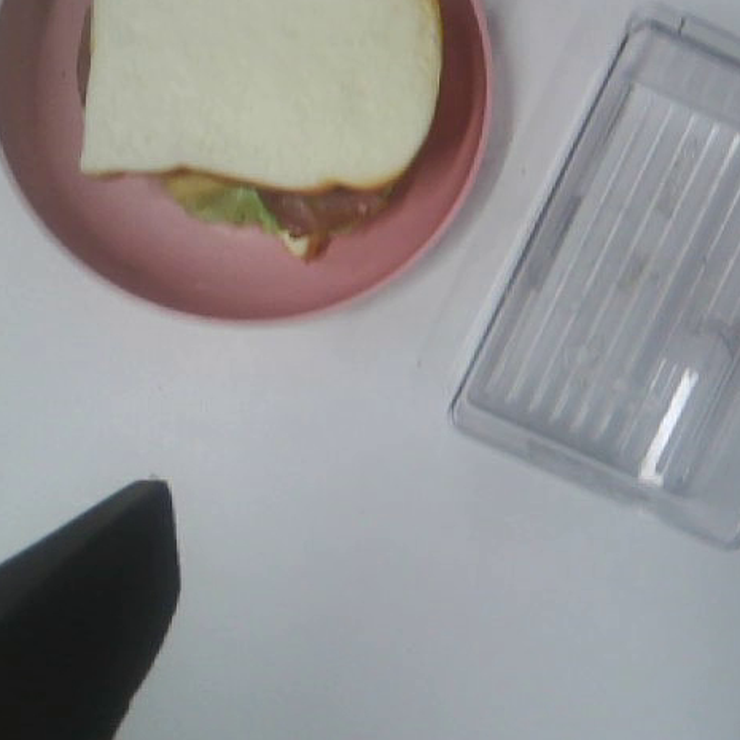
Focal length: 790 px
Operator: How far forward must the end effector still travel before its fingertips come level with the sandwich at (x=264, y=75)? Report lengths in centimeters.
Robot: 21.6 centimeters ahead.
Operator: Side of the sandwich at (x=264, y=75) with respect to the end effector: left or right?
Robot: Left, no doubt.
